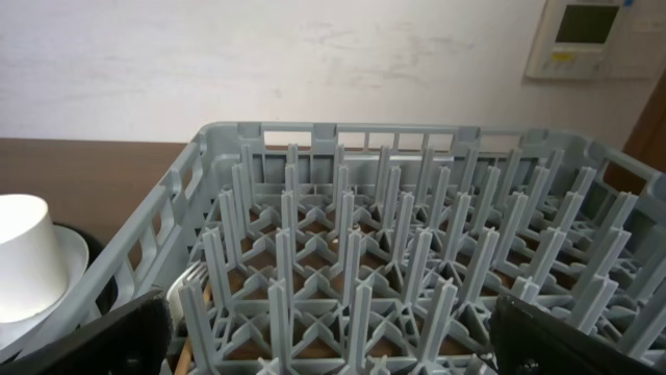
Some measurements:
do i go right to grab the cream-white cup? Reply YES or NO.

NO

The cream-white cup: still ahead of the fingertips after they advance 8 inches in the direction they face? Reply YES or NO.

NO

